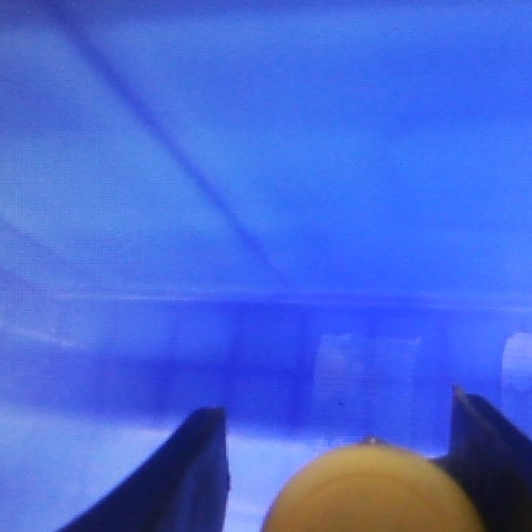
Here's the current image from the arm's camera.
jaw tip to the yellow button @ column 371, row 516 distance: 2 centimeters
